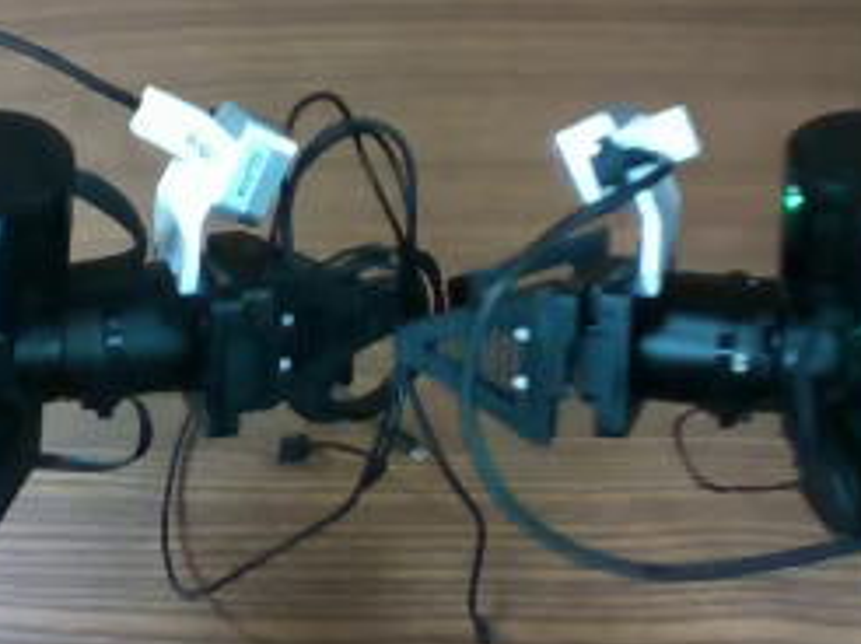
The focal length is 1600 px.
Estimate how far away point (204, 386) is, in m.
0.660
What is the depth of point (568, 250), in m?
0.736
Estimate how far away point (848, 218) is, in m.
0.588
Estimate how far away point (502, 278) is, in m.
0.749
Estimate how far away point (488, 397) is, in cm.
66.1
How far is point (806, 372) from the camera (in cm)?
64.0
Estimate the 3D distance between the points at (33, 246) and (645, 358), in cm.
25.5
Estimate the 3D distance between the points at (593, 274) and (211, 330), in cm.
15.7
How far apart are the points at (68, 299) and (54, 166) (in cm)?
7.2
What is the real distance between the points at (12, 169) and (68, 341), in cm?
8.4
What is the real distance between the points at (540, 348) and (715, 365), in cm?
7.3
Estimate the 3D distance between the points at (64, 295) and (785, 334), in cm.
29.1
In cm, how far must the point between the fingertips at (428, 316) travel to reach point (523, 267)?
5.7
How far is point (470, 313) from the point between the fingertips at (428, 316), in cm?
6.5
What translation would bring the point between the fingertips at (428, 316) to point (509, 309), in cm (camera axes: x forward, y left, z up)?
-7.7, -2.6, 0.2
